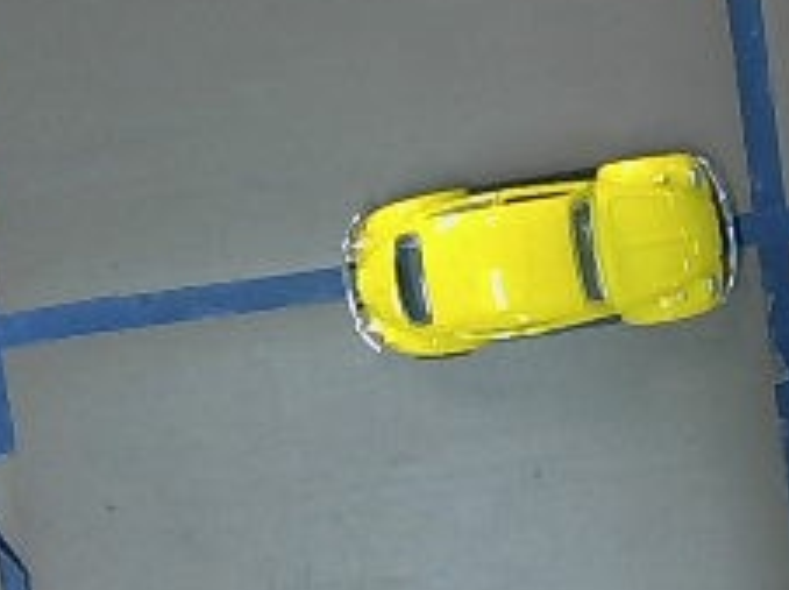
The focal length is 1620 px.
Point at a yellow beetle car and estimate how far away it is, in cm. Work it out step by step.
Location: (633, 242)
Edge pixels: (346, 287), (736, 226)
Apparent size = sqrt((736 - 346)**2 + (287 - 226)**2) = 395 px
Real size ~ 11.4 cm
Distance = focal length * real size / apparent size = 1620 * 11.4 / 395 = 46.8 cm
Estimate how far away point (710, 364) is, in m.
0.482
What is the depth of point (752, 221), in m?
0.480
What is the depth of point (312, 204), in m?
0.484
